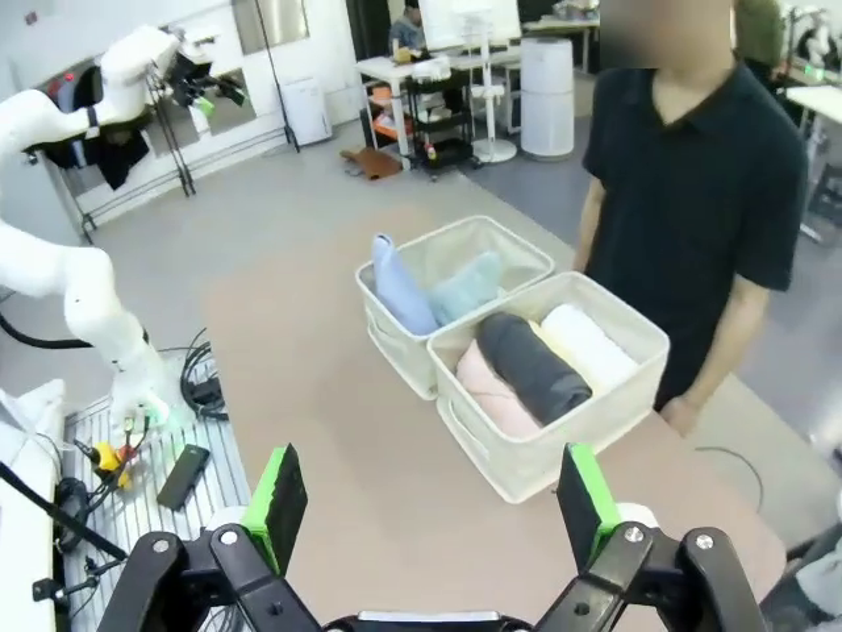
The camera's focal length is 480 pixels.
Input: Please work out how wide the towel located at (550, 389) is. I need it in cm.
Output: 7.2 cm
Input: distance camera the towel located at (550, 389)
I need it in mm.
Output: 578 mm
